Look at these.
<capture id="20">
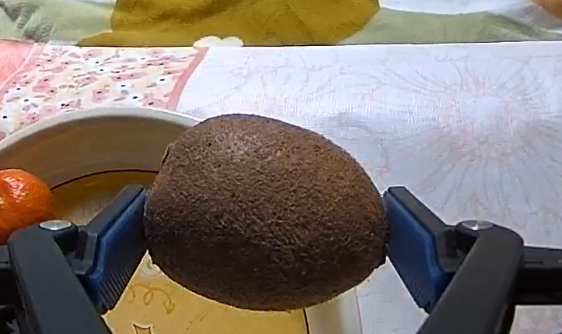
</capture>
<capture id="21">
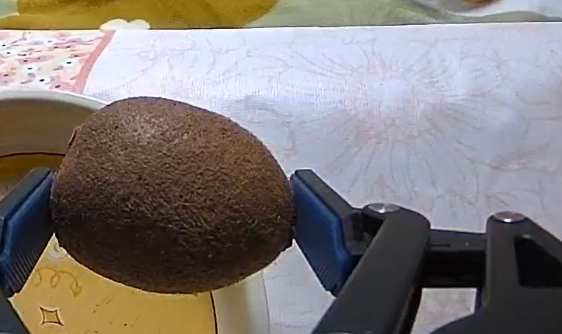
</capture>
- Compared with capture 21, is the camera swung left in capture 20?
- Yes
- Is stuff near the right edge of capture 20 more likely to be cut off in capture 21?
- No
